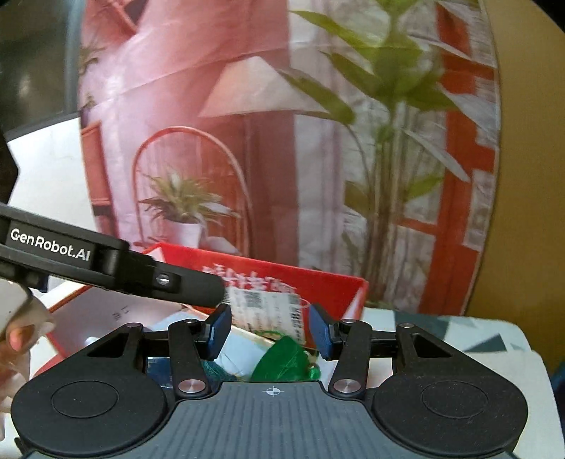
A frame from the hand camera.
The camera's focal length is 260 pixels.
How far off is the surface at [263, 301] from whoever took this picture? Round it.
0.34 m
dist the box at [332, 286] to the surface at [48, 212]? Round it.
1.30 m
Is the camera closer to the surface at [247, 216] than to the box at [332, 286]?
no
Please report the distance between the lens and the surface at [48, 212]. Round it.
0.91 m
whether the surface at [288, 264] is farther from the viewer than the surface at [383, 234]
yes
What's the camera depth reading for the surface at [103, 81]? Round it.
0.63 m
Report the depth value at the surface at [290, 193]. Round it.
0.55 m
